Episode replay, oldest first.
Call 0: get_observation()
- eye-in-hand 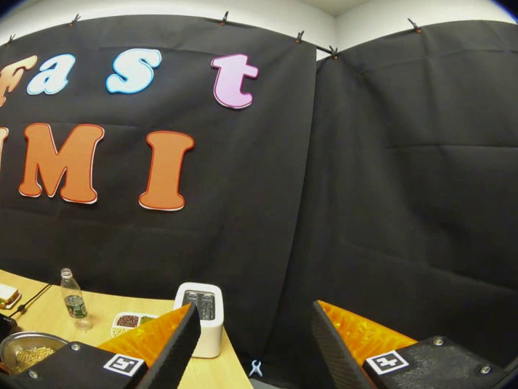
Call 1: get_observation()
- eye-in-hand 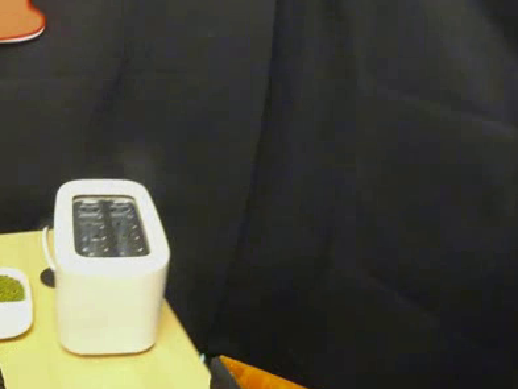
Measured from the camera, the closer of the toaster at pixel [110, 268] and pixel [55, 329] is the toaster at pixel [110, 268].
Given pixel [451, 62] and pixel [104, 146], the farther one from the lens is pixel [104, 146].
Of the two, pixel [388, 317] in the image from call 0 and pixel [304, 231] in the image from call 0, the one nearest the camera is pixel [388, 317] in the image from call 0.
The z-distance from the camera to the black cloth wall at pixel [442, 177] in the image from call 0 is 42.8 cm.
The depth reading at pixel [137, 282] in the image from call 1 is 39.9 cm.
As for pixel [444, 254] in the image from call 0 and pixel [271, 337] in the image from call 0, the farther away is pixel [271, 337] in the image from call 0.
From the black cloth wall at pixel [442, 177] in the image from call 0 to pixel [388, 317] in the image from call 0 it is 43.0 cm.
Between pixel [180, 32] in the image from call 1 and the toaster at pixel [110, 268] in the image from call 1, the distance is 45.7 cm.
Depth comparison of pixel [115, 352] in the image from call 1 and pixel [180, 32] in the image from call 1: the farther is pixel [180, 32] in the image from call 1.
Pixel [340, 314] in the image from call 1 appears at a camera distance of 77.9 cm.
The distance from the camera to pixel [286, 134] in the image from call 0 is 80.6 cm.
